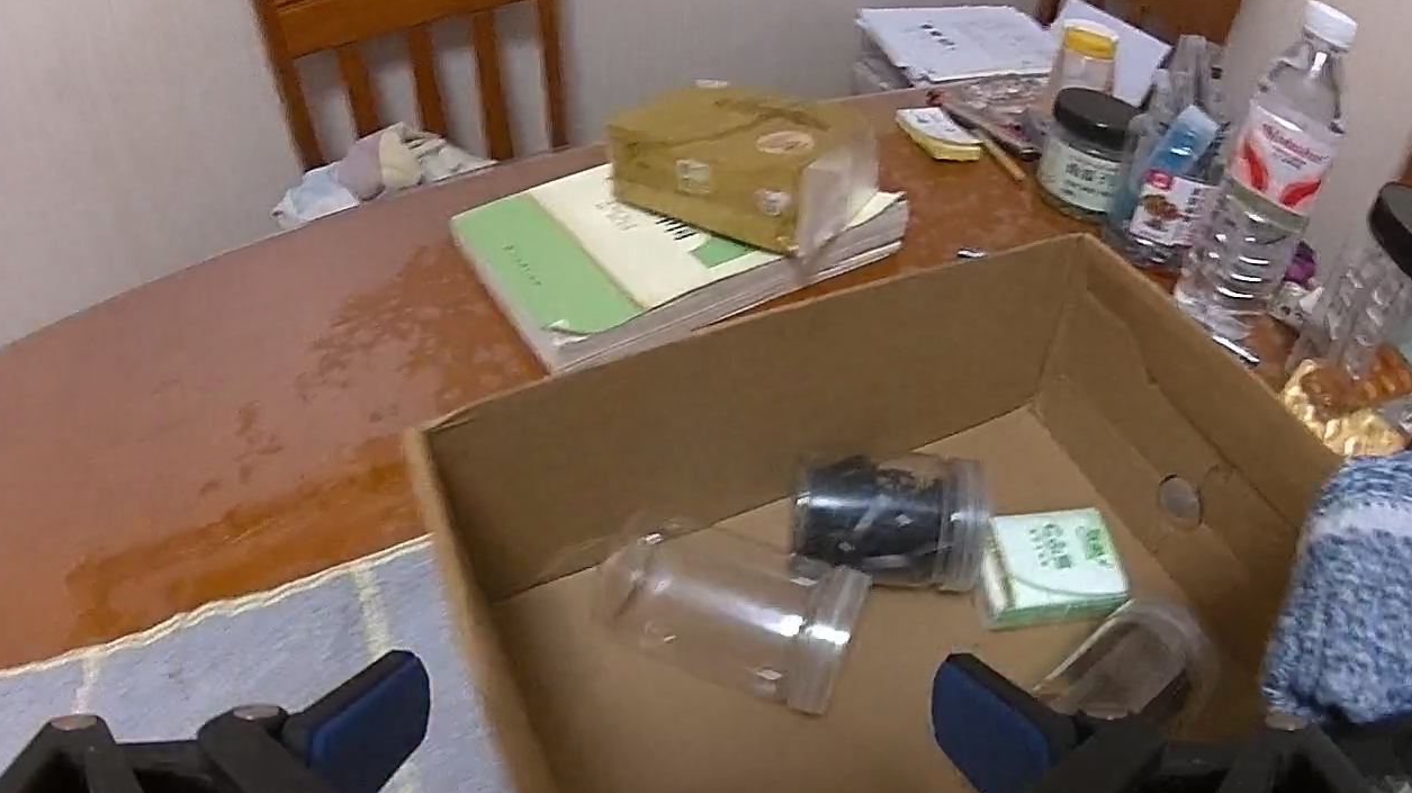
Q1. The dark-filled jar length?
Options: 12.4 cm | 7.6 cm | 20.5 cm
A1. 7.6 cm

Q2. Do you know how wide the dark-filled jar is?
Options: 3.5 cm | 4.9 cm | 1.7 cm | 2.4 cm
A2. 4.9 cm

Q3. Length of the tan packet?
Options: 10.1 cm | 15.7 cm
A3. 15.7 cm

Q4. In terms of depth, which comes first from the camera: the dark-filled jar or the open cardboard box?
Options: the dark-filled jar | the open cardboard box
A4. the dark-filled jar

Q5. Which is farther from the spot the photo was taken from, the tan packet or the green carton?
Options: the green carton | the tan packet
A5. the tan packet

